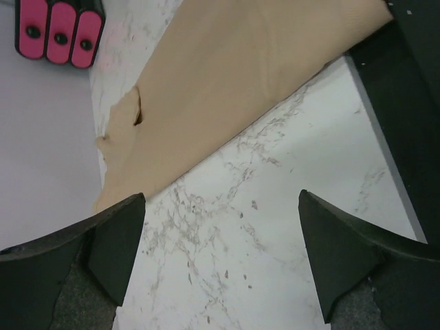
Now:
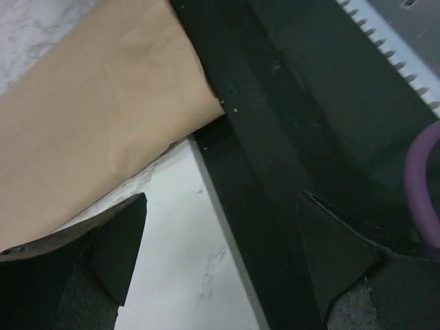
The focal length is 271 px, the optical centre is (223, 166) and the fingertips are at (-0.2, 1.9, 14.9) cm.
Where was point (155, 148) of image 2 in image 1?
[308, 70]
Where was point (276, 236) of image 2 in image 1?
out of view
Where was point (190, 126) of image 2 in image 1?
[349, 40]
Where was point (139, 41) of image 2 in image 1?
out of view
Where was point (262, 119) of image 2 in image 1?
out of view
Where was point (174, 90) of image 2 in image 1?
[329, 0]
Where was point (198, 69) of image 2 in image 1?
out of view
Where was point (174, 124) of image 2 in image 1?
[330, 41]
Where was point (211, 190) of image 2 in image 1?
[370, 110]
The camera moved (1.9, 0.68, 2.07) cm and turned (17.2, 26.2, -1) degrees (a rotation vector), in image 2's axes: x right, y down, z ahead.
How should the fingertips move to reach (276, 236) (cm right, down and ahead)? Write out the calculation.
In image 1: out of view, so can't triangulate
Depth by eye ≈ 18.1 cm
Right of the camera = (x - centre x) × depth / focal length = (276 - 223) × 18.1 / 271 = 3.5 cm
Down from the camera = (y - centre y) × depth / focal length = (236 - 166) × 18.1 / 271 = 4.7 cm
From the fingertips = (right, down, depth) - fingertips = (3.5, 4.7, 18.1) - (-0.2, 1.9, 14.9) = (3.7, 2.8, 3.2) cm
If I closed now, would that point be between the fingertips? no
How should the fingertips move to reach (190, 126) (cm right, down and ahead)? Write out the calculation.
In image 1: (349, 40)
Lens distortion: small, but the shift is too small to rely on once the turn is undone
Depth by eye ≈ 21.6 cm
Right of the camera = (x - centre x) × depth / focal length = (190 - 223) × 21.6 / 271 = -2.6 cm
Down from the camera = (y - centre y) × depth / focal length = (126 - 166) × 21.6 / 271 = -3.2 cm
From the fingertips = (right, down, depth) - fingertips = (-2.6, -3.2, 21.6) - (-0.2, 1.9, 14.9) = (-2.4, -5.1, 6.7) cm
If I closed now, would that point be between the fingertips? no
